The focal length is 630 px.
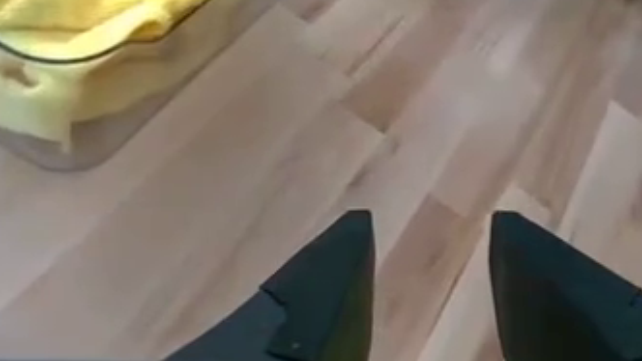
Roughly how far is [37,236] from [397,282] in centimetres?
19.2

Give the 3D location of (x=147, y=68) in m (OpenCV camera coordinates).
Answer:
(-0.092, -0.061, 0.344)

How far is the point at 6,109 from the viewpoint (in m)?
0.31

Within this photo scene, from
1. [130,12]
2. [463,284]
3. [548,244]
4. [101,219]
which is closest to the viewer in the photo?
[548,244]

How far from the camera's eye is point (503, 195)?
16.48 inches

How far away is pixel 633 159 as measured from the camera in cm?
47.2

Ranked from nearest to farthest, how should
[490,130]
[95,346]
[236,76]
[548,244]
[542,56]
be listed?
[548,244] < [95,346] < [236,76] < [490,130] < [542,56]

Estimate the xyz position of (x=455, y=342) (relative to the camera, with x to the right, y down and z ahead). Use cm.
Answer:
(7.7, 9.2, 35.7)

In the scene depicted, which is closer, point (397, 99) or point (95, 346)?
point (95, 346)

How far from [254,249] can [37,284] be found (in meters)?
0.11

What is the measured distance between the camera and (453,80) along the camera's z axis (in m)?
0.46

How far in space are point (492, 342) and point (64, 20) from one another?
0.28m

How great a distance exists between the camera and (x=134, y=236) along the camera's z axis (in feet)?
1.12

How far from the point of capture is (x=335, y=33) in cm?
45.3

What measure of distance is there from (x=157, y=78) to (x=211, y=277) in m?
0.12

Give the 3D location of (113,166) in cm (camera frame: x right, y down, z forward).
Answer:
(-11.3, -0.8, 35.7)

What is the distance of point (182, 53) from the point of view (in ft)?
1.24

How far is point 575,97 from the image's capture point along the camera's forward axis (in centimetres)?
49.0

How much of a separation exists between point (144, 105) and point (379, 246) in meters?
0.16

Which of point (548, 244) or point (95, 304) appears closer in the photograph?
point (548, 244)

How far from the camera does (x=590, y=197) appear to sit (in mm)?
439

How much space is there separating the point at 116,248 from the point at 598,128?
362 mm

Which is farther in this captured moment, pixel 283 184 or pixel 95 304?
pixel 283 184
